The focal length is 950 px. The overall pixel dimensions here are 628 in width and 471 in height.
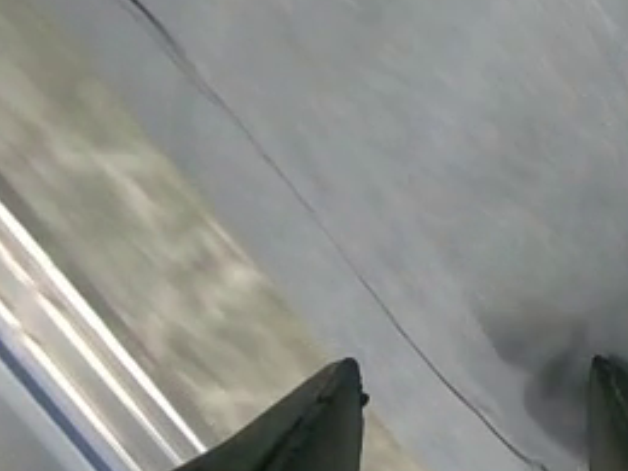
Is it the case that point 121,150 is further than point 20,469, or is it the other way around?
point 20,469

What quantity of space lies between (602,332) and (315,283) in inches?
2.85

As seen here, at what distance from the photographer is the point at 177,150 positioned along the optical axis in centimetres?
22.3

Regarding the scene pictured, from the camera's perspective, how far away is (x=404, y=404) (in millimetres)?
209

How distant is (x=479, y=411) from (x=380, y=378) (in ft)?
0.090

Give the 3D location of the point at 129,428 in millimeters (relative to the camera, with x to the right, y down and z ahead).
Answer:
(-56, 61, 312)

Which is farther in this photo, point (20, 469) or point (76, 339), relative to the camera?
point (20, 469)

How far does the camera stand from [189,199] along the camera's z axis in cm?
22.9

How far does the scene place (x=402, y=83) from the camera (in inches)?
6.48

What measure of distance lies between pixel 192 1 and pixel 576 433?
0.369ft

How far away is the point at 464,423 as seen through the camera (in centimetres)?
19.7

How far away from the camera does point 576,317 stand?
16.0 centimetres

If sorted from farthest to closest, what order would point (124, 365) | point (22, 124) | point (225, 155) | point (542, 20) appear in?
point (124, 365), point (22, 124), point (225, 155), point (542, 20)

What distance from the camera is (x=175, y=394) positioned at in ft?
0.924

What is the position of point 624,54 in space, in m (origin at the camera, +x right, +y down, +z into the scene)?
(0.044, -0.026, 0.131)

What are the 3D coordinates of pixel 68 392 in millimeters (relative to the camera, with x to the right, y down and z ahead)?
(-79, 52, 331)

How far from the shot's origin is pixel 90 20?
223mm

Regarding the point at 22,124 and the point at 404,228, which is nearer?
the point at 404,228

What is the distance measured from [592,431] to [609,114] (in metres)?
0.047

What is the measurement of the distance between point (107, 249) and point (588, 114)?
16.1 centimetres

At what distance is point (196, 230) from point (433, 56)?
94mm

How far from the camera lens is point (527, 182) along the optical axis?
0.154 meters

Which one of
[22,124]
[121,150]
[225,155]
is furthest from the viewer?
[22,124]
